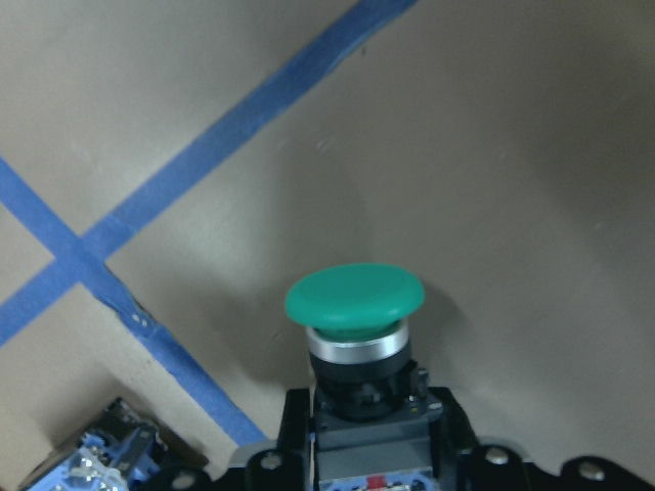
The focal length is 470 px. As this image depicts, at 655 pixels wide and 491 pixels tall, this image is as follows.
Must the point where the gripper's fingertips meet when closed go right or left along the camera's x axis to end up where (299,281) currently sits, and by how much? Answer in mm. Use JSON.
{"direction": "left", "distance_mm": 22}

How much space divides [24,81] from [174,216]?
57 millimetres

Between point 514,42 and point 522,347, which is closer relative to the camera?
point 514,42

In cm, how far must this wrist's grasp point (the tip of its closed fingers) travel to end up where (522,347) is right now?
5.9

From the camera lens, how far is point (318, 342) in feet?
0.44

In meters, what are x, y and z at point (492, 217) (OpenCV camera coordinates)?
(0.052, -0.010, 0.153)

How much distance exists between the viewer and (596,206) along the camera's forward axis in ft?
0.51

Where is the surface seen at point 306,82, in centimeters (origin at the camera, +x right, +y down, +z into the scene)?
(-0.7, -4.9, 14.1)

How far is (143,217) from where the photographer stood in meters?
0.15

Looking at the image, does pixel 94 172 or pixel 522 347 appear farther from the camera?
pixel 522 347

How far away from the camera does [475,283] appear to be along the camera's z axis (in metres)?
0.16

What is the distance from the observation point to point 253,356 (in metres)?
0.16

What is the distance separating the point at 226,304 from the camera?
0.511ft

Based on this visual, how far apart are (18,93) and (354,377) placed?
127mm

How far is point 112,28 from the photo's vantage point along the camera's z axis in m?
0.13

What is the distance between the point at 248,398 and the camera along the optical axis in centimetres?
16.4

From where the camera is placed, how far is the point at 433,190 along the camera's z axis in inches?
5.91

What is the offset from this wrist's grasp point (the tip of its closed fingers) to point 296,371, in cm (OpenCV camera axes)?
(-2.4, -1.5, 0.3)

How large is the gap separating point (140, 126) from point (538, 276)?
0.14m

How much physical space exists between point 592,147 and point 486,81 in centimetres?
4.0

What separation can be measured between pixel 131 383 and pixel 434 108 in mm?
133

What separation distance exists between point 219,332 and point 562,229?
118 mm

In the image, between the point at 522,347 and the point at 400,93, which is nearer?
the point at 400,93

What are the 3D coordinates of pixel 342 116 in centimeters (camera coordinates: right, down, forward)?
(0.4, -4.0, 14.3)
